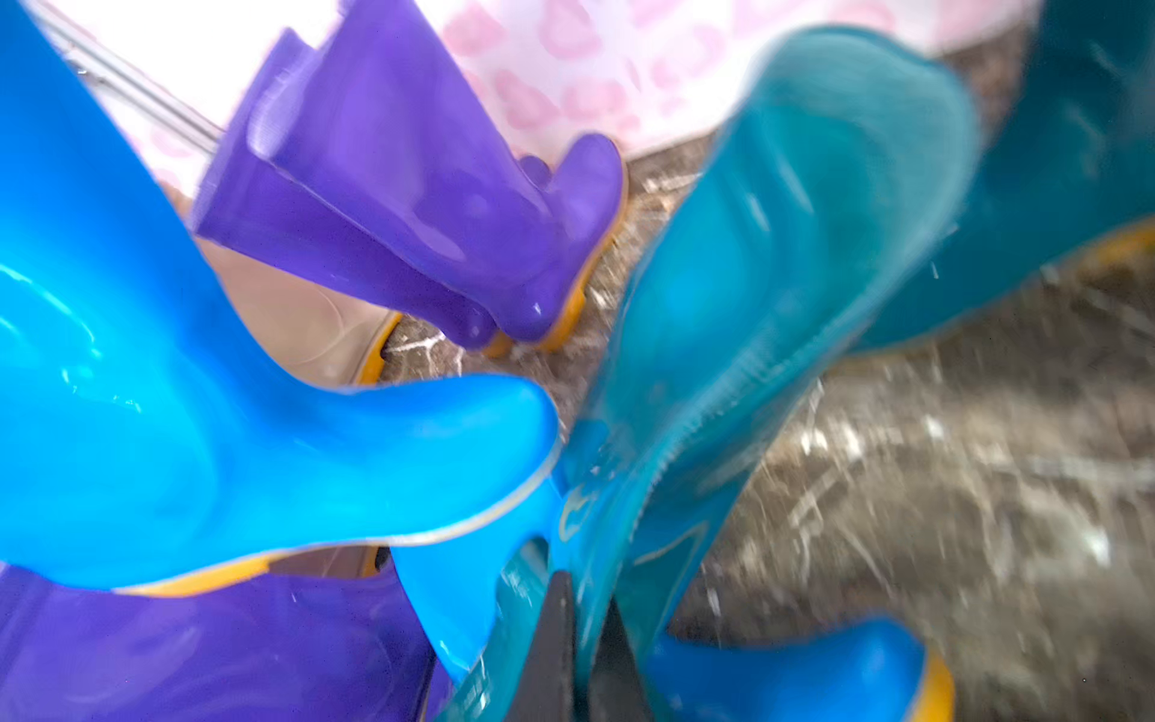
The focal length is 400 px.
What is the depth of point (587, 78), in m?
0.433
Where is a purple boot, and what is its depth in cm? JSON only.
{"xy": [375, 126], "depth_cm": 23.8}
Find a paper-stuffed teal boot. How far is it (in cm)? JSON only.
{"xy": [182, 462], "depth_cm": 14.0}
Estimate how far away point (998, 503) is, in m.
0.221
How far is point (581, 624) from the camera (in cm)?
7.6
